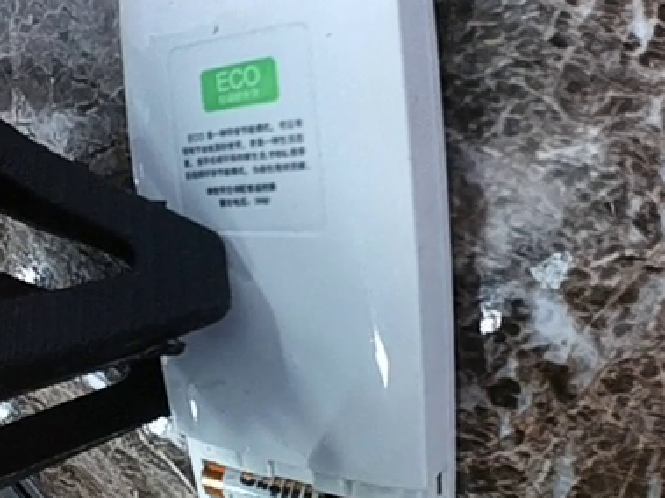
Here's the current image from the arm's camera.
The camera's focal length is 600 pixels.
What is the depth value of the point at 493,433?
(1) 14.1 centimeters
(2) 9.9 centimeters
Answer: (2)
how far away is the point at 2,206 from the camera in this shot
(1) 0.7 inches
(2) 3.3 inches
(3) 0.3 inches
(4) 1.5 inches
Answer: (2)
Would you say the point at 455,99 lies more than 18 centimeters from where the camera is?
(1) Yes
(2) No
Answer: (2)
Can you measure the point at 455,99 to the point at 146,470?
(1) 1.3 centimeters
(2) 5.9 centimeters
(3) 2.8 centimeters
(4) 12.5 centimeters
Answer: (4)
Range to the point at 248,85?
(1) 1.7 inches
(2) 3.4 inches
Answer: (2)
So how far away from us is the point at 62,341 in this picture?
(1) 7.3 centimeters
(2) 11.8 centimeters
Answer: (1)
